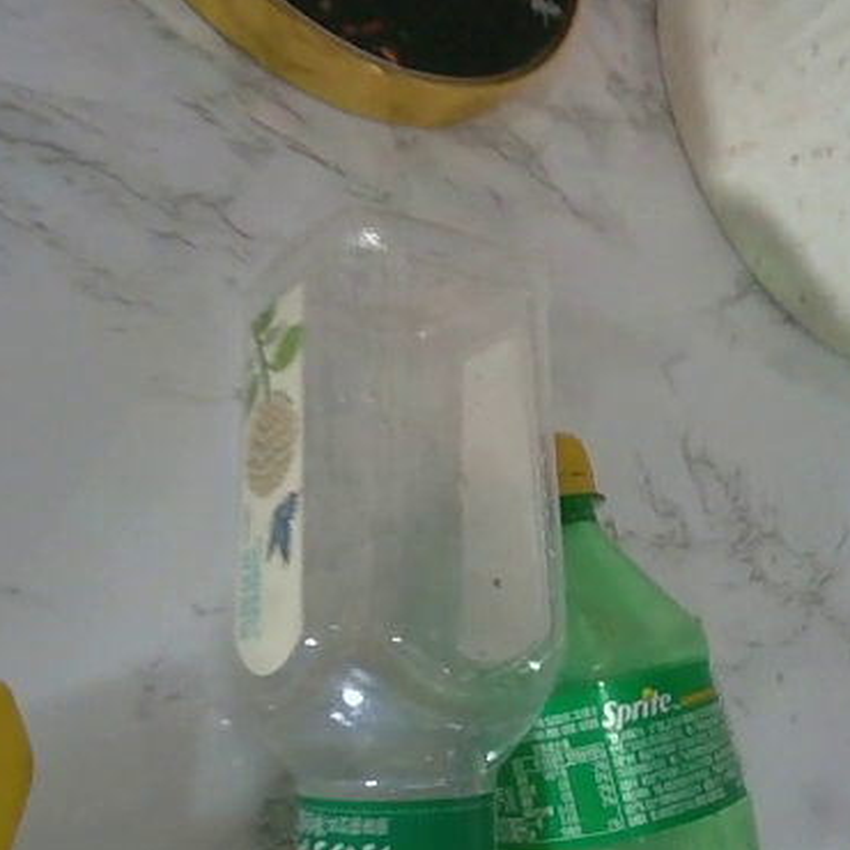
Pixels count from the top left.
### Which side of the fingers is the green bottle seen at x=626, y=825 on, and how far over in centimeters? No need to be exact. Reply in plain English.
For the green bottle seen at x=626, y=825: 3 cm to the right.

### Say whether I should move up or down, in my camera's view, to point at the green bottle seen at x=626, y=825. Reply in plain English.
Go down.

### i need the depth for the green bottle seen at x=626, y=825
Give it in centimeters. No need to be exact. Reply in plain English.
The depth is 19 cm.

